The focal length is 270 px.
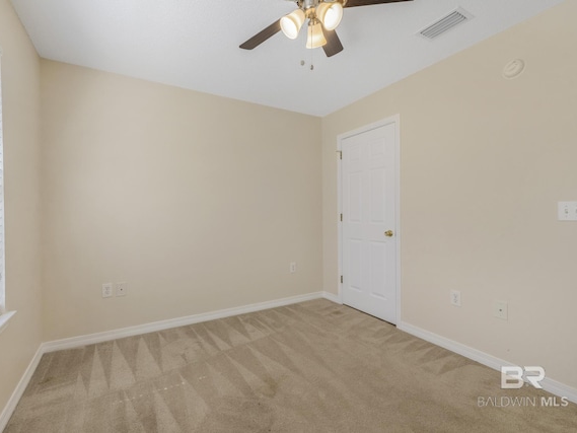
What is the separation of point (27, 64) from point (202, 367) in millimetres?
2621

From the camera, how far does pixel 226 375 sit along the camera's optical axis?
6.37 feet

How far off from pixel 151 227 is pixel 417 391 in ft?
8.44

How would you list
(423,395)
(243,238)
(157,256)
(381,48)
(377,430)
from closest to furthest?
(377,430) < (423,395) < (381,48) < (157,256) < (243,238)

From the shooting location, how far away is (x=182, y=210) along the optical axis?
2.81 meters

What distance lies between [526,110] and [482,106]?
0.29m

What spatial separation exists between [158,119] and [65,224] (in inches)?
50.8

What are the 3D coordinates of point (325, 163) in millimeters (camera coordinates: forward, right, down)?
(3756, 490, -724)

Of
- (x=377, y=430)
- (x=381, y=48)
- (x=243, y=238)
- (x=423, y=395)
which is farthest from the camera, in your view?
(x=243, y=238)

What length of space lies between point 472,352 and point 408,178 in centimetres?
155

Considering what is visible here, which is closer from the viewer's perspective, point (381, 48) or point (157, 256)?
point (381, 48)

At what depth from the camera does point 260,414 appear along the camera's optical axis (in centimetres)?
158

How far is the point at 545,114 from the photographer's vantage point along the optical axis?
6.12 ft

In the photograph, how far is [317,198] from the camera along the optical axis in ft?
12.3

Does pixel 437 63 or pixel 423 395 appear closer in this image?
pixel 423 395

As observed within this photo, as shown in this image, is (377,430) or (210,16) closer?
(377,430)

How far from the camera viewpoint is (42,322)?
7.19 feet

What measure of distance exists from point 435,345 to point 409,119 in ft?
6.85

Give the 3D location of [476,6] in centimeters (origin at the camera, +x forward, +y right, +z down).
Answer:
(181, 120, -135)

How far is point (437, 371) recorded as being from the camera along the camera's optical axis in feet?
6.70

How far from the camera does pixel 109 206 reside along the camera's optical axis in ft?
8.06

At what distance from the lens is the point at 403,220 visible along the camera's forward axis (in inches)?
108

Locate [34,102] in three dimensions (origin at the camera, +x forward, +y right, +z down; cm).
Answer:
(208, -202, -90)
